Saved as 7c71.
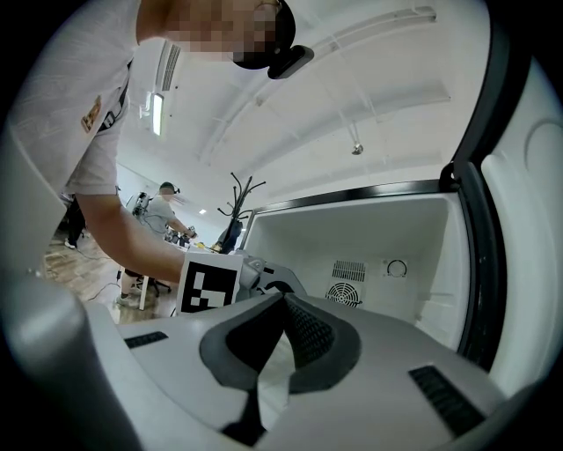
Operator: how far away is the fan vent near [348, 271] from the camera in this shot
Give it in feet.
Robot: 1.1
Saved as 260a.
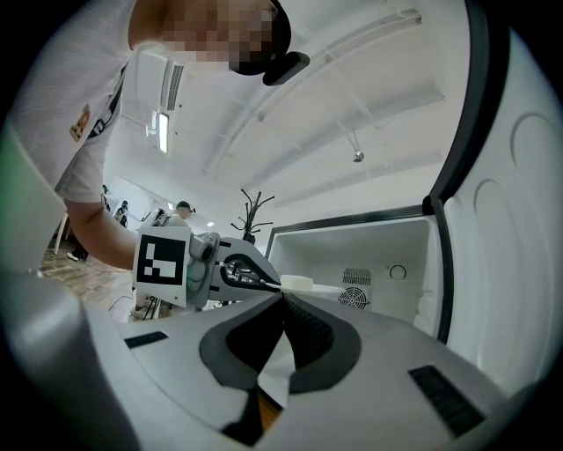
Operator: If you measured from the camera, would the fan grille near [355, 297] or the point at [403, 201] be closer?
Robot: fan grille near [355, 297]
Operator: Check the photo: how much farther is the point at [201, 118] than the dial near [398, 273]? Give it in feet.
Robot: 7.2
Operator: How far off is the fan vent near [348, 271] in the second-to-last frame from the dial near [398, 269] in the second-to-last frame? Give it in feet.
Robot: 0.4
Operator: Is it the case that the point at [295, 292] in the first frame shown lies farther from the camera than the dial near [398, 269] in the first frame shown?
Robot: no
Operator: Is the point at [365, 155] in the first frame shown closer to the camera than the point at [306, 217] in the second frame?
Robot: yes
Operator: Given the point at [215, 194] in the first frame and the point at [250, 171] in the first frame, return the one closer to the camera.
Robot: point at [250, 171] in the first frame
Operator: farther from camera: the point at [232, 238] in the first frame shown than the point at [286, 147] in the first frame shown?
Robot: no
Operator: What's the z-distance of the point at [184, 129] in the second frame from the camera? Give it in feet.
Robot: 9.0
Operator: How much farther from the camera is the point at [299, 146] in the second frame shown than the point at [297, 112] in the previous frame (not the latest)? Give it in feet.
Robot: 2.4
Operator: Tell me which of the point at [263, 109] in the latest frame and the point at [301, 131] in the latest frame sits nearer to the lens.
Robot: point at [263, 109] in the latest frame
